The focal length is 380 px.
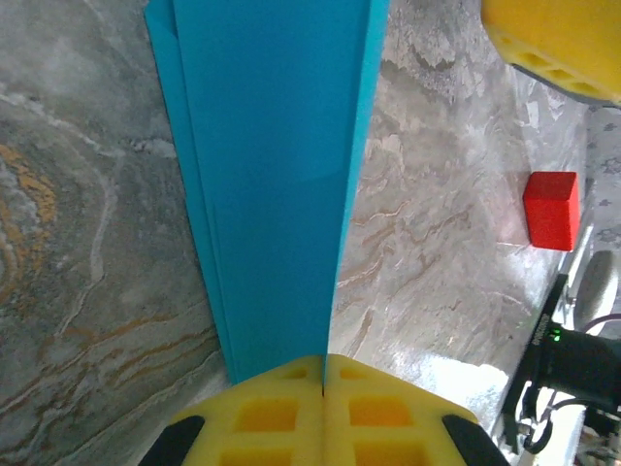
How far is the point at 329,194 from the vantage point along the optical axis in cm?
7.3

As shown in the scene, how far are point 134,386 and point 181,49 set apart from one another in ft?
0.235

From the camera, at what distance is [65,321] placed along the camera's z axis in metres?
0.071

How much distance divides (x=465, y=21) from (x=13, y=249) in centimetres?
19.9

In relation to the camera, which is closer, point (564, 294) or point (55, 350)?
point (55, 350)

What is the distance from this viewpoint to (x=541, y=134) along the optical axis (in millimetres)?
307

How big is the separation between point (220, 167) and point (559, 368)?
0.393 metres

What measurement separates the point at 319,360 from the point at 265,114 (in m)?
0.054

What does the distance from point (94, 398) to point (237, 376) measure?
0.032 meters

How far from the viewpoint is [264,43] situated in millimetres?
69

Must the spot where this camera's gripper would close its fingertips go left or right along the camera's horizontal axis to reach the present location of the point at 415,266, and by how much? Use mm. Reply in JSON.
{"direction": "right", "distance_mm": 44}

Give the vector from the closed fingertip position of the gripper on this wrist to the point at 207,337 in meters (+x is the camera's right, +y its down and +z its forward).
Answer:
(-0.028, -0.009, 0.001)

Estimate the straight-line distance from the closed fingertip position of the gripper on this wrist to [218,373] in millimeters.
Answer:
27

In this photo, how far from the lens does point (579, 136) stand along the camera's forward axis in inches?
16.95

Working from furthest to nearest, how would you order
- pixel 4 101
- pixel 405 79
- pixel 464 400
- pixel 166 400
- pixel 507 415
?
1. pixel 507 415
2. pixel 464 400
3. pixel 405 79
4. pixel 166 400
5. pixel 4 101

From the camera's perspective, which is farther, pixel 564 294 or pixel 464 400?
pixel 564 294

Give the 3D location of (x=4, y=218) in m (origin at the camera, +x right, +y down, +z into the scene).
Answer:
(-0.051, -0.002, 0.062)

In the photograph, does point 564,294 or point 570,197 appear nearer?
point 570,197

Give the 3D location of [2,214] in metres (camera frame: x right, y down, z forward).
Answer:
(-0.052, -0.003, 0.062)

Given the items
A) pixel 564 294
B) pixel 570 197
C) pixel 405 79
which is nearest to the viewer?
pixel 405 79

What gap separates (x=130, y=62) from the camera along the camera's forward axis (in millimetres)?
74

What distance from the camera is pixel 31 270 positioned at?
0.216ft

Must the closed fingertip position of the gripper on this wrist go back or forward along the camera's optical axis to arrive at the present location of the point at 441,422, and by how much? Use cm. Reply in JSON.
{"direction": "back", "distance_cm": 3.3}

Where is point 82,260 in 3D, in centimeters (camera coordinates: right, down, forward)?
(-4.4, 0.5, 7.2)

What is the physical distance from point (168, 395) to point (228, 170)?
0.177 ft

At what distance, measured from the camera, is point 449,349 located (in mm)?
212

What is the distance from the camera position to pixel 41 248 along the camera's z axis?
0.218ft
